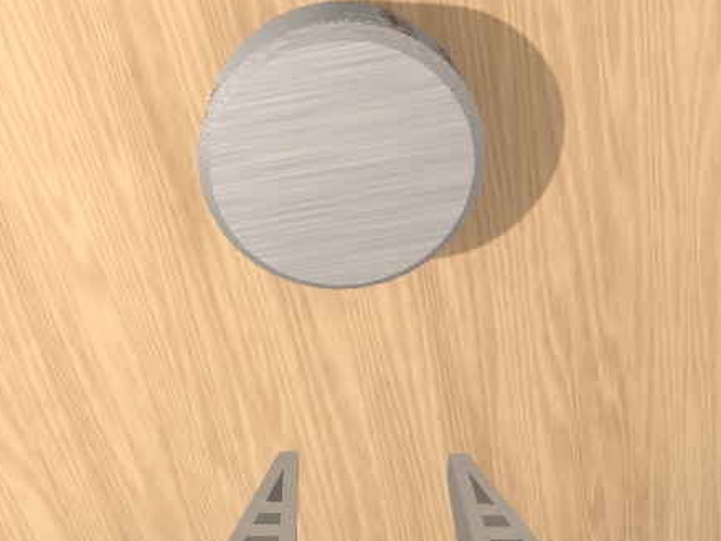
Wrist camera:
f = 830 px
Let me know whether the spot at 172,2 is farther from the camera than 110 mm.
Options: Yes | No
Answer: Yes
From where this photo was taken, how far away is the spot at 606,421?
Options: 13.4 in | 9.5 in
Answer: 13.4 in
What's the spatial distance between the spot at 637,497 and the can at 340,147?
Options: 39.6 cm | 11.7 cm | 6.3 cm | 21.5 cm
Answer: 21.5 cm
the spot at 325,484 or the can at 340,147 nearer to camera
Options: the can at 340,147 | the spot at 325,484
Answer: the can at 340,147
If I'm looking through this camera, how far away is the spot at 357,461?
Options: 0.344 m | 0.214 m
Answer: 0.344 m
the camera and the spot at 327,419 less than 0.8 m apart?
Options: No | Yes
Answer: Yes
